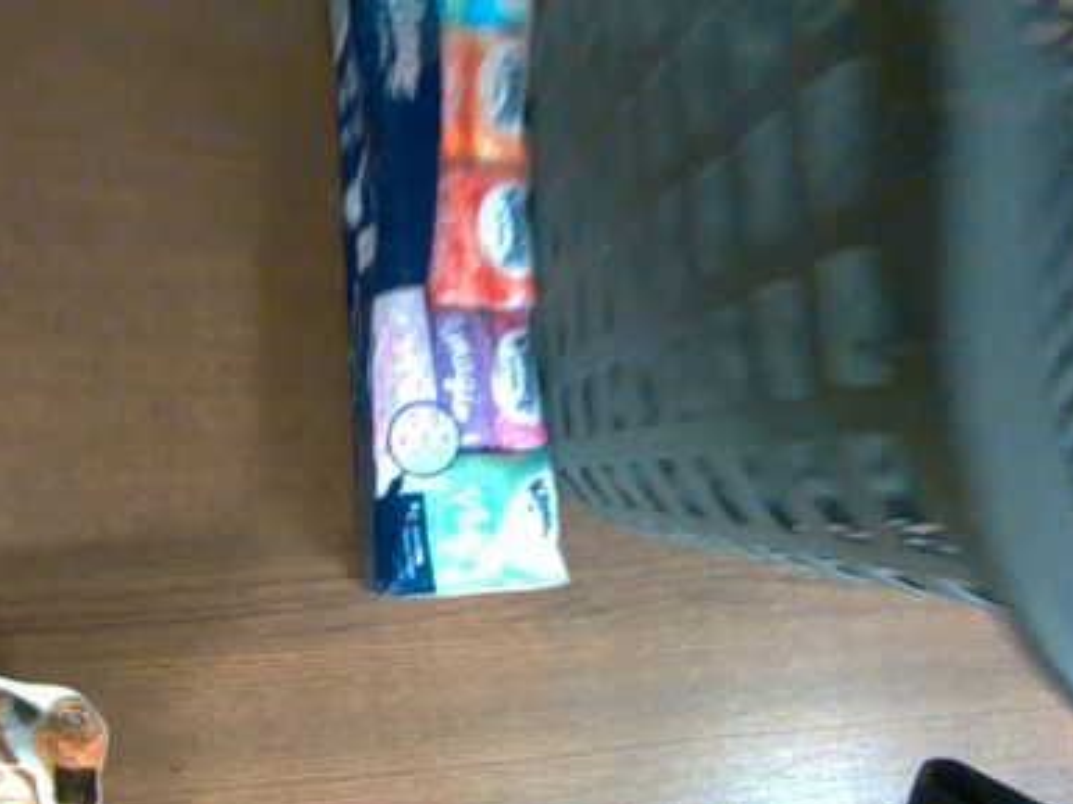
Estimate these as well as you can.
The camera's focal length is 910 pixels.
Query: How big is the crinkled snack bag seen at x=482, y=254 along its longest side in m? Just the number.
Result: 0.053
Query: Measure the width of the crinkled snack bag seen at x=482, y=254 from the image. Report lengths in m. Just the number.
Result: 0.035
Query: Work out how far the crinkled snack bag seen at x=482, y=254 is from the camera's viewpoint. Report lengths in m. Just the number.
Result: 0.339
